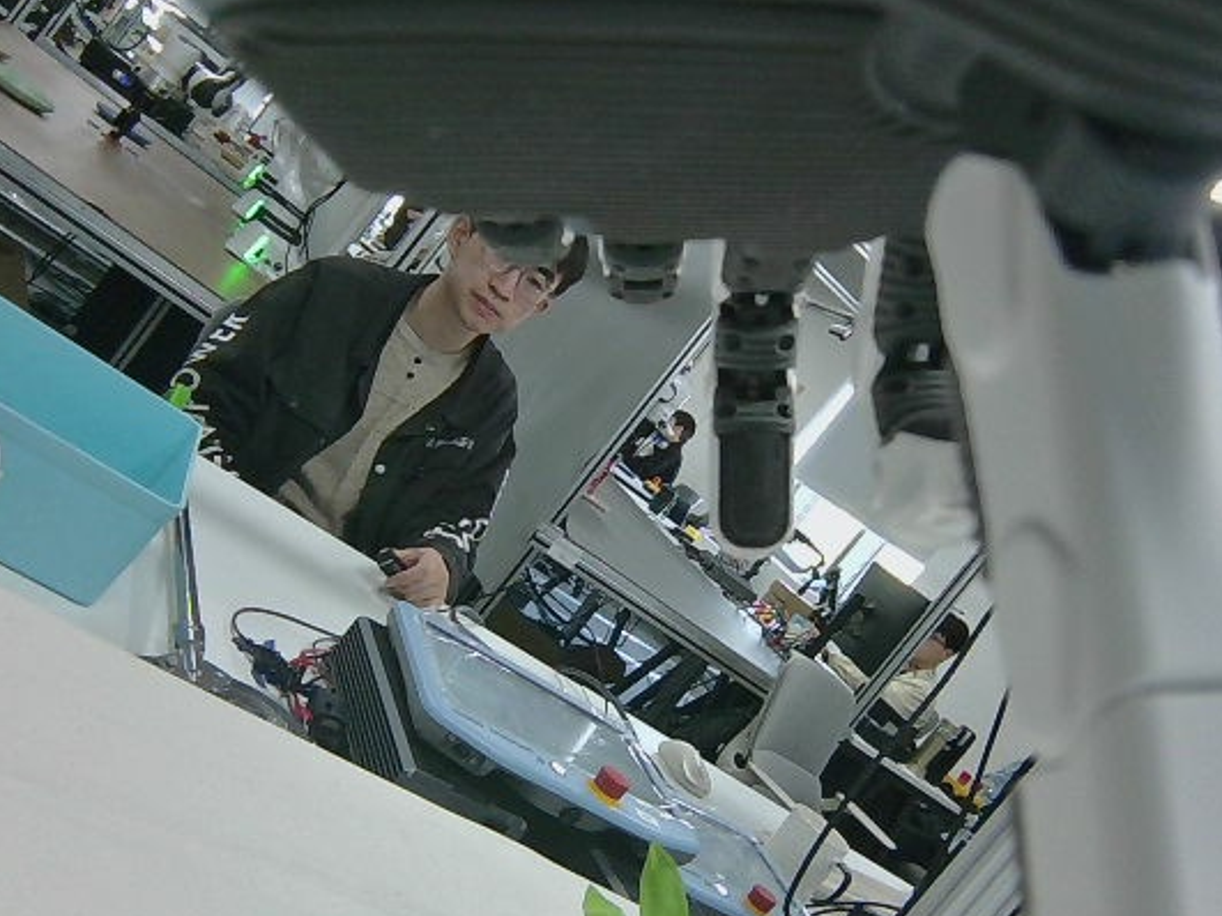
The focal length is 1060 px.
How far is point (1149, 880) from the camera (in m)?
0.072
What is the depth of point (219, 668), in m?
0.844
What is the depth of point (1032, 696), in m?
0.081
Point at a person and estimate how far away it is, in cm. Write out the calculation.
Location: (403, 415)
Edges: (223, 310), (515, 425)
Size in the image = sqrt((515 - 223)**2 + (425 - 310)**2) = 314 px
Physical size ~ 47.4 cm
Depth = focal length * physical size / size in the image = 1060 * 47.4 / 314 = 160.0 cm
